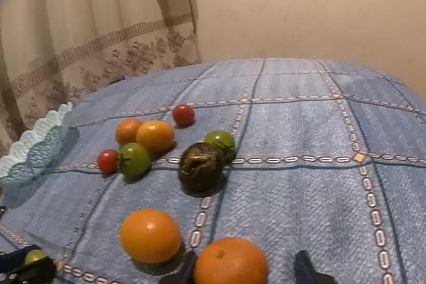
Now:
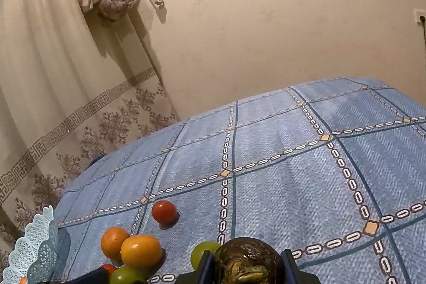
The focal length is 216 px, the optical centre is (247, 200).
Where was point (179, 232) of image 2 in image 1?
[192, 131]
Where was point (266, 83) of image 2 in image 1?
[293, 57]
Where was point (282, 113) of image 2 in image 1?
[304, 73]
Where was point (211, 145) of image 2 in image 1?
[235, 81]
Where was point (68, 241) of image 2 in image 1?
[75, 137]
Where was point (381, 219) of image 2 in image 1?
[368, 153]
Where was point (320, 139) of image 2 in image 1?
[331, 96]
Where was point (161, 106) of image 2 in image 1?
[187, 51]
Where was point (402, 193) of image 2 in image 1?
[389, 146]
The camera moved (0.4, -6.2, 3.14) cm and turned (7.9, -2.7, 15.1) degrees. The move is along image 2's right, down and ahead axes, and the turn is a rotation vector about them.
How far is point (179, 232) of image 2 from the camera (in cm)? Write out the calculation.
Same point in image 1: (192, 131)
Lens distortion: too large to triangulate
Estimated depth: about 21.6 cm
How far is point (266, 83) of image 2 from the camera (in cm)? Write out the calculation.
Same point in image 1: (293, 57)
Lens distortion: too large to triangulate
Estimated depth: about 97.2 cm
